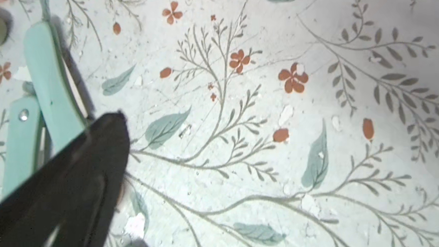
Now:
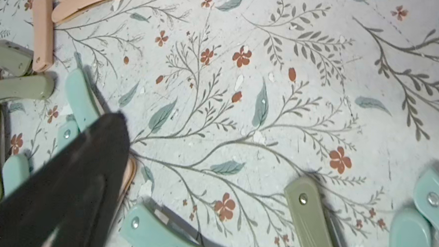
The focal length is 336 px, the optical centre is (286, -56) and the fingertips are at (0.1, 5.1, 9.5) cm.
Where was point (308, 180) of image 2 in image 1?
out of view
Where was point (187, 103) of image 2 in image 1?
[204, 121]
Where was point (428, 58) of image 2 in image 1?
out of view
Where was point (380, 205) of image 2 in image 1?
out of view
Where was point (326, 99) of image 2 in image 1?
[417, 182]
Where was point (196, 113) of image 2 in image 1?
[218, 139]
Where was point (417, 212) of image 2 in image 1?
out of view
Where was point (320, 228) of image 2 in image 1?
out of view
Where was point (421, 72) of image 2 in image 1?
out of view
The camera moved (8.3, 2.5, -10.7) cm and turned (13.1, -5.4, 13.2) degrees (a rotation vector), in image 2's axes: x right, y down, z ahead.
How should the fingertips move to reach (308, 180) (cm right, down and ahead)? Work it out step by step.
Same point in image 1: out of view, so can't triangulate
Depth by eye: about 21.9 cm
Right of the camera: about 1.5 cm
Down from the camera: about 14.3 cm
Offset = (right, down, depth) - fingertips = (1.5, 14.3, 21.9) - (0.1, 5.1, 9.5) = (1.4, 9.2, 12.4) cm
Would the fingertips close on that exact spot? no
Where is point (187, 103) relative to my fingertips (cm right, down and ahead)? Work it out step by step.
Same point in image 1: (204, 121)
Lens distortion: small
With the camera's turn undone = (204, 121) rotated by (-13.1, 5.4, -13.2) degrees = (284, 244)
Shift in y = 244 - 103 = 141 px
Pixels from centre = 244 - (-56) = 300 px
Depth = (focal length * move down - pixels from centre * move ahead) / shift = (336 * 2.5 - 300 * (-10.7)) / 141 = (840 - (-3210)) / 141 = 4050 / 141 = 28.7 cm
Right of the camera: about -8.5 cm
Down from the camera: about 12.7 cm
Offset = (right, down, depth) - fingertips = (-8.5, 12.7, 28.7) - (0.1, 5.1, 9.5) = (-8.6, 7.6, 19.2) cm
Would the fingertips close on that exact spot? no
